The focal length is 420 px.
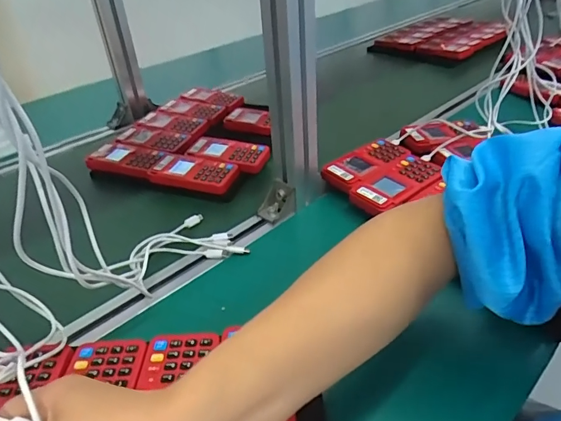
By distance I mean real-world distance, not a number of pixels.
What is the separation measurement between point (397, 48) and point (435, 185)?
1.779 feet

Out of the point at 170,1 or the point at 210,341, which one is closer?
the point at 210,341

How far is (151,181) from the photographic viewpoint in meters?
0.59

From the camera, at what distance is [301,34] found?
0.45m

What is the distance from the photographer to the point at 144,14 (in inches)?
45.74

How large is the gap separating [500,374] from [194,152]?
464mm

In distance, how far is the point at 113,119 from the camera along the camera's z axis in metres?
0.77

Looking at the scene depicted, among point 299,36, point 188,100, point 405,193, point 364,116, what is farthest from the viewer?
point 364,116

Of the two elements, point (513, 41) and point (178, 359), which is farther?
point (513, 41)

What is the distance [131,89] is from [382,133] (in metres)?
0.62

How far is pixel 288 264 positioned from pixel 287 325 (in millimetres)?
241

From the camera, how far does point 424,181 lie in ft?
1.70

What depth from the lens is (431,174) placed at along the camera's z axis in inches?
20.75

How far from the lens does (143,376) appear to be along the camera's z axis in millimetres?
334

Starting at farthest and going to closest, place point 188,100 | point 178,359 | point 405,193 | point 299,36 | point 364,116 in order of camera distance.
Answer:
1. point 364,116
2. point 188,100
3. point 405,193
4. point 299,36
5. point 178,359

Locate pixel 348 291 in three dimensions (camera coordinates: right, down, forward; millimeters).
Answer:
(44, 52, 275)

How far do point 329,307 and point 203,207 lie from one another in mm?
355

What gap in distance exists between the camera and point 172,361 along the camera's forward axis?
34.6 centimetres

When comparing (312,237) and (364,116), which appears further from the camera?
(364,116)

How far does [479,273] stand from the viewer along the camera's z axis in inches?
10.16

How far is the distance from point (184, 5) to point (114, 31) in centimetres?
38.5

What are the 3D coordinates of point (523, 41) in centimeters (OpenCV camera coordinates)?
(29.5, -20.6, 51.6)

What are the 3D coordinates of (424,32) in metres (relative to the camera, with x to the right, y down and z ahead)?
(0.319, -0.393, 0.939)
